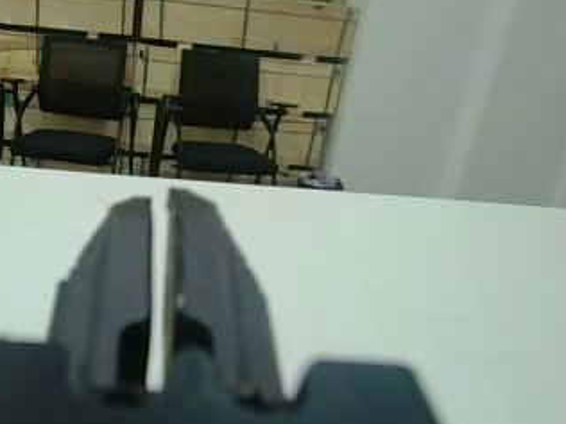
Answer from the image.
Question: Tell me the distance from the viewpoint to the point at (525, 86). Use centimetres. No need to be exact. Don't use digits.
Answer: Two hundred eighty-one centimetres

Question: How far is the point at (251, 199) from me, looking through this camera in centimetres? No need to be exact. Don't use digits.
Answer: Sixty-six centimetres

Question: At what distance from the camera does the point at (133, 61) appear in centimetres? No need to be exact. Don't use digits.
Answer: Two hundred eighty-nine centimetres

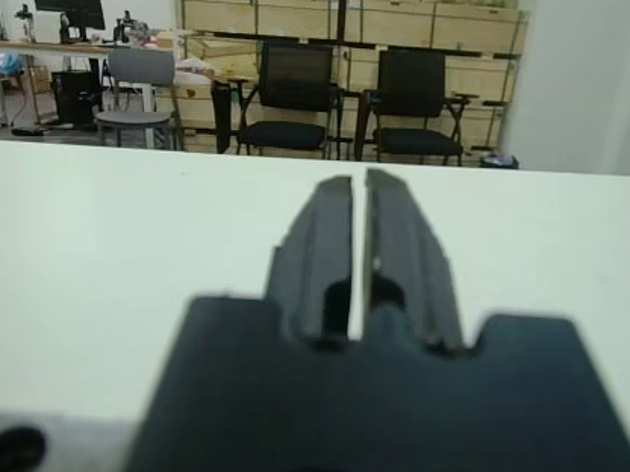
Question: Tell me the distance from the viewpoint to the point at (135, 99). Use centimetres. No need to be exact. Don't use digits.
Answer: Three hundred eleven centimetres

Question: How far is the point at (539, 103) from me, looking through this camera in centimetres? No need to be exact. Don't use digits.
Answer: Two hundred sixty centimetres

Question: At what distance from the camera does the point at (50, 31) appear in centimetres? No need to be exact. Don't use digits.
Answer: Three hundred twenty-one centimetres

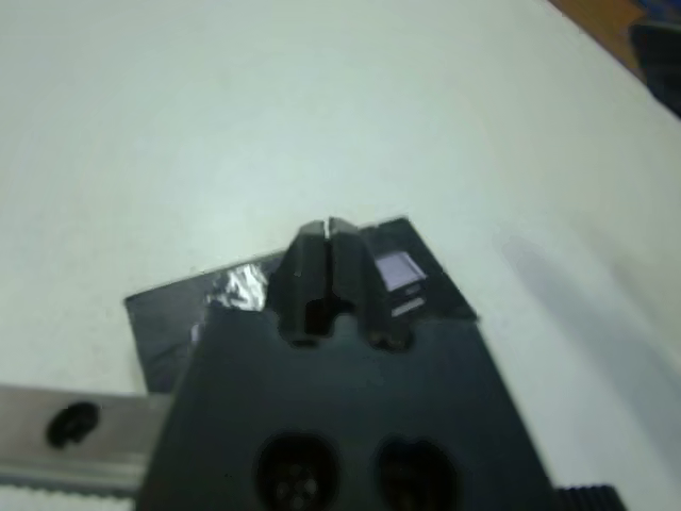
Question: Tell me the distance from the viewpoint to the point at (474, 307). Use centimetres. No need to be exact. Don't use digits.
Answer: Sixteen centimetres

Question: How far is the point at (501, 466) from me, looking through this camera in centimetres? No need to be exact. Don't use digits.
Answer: Four centimetres

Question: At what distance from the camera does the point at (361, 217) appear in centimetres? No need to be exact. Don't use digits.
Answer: Seventeen centimetres

